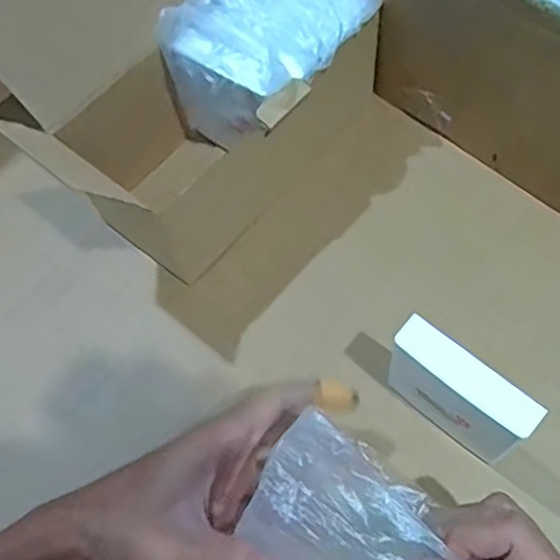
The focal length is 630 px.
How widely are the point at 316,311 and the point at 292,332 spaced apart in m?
0.023

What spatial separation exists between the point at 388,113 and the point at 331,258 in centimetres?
15.2

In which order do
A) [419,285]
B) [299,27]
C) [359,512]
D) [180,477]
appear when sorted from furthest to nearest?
[419,285] > [299,27] > [180,477] > [359,512]

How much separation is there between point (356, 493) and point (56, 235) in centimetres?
31.1

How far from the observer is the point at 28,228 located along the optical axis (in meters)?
0.495

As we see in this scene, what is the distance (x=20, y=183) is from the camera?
51.4cm

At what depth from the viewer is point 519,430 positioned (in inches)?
12.14

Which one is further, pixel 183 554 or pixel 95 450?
pixel 95 450

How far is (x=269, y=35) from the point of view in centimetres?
41.3

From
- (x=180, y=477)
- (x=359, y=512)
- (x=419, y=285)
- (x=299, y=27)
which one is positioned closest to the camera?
(x=359, y=512)

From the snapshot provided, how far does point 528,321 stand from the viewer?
44.9 cm

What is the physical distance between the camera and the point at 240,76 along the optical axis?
414 mm

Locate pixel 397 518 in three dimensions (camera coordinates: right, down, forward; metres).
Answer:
(0.054, 0.110, 0.281)

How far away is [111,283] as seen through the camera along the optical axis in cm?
46.9

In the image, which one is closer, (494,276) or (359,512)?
(359,512)

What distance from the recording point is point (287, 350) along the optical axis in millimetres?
431

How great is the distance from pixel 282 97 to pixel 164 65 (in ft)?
0.299

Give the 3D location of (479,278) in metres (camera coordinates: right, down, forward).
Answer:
(0.148, -0.001, 0.457)

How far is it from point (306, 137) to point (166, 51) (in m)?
0.128

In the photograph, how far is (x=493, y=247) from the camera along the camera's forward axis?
456 millimetres

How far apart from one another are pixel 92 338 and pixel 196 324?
7.2cm

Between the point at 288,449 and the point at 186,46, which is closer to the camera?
the point at 288,449

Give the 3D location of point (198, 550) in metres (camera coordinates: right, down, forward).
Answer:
(-0.038, 0.128, 0.295)
